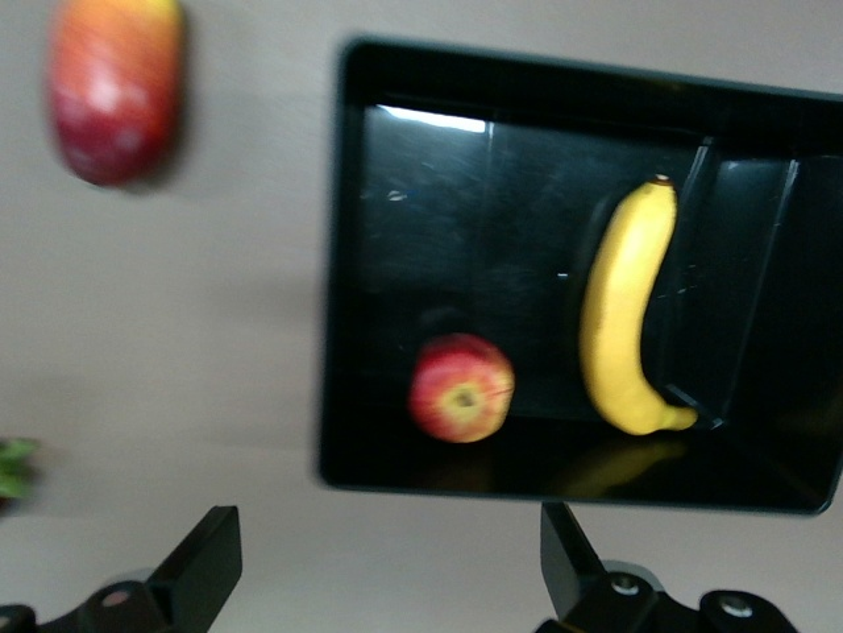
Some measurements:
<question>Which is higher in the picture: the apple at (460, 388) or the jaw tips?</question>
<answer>the apple at (460, 388)</answer>
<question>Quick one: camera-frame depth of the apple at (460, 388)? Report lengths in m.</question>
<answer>0.325m</answer>
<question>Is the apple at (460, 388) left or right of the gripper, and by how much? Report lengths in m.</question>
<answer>0.032m to the right</answer>
